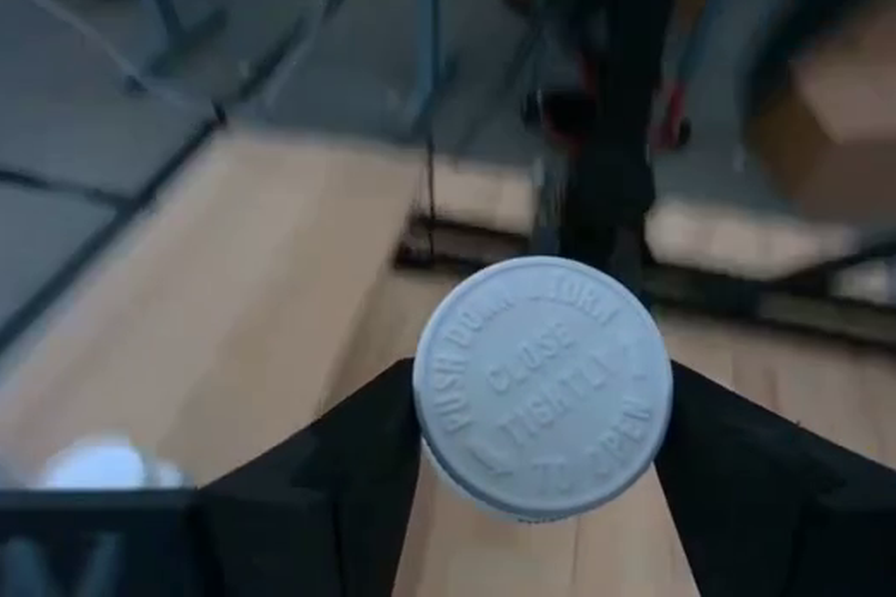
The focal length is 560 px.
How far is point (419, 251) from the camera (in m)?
0.622
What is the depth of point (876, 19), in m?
2.210
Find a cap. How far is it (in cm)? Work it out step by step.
Pixel: (541, 366)
Edges: (505, 263), (579, 511)
Size in pixels = √((579 − 505)² + (511 − 263)²) = 259 px
Real size ≈ 4.3 cm
Distance from the camera = focal length × real size / size in pixels = 560 × 4.3 / 259 = 9.3 cm
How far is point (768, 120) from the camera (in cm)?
227.0
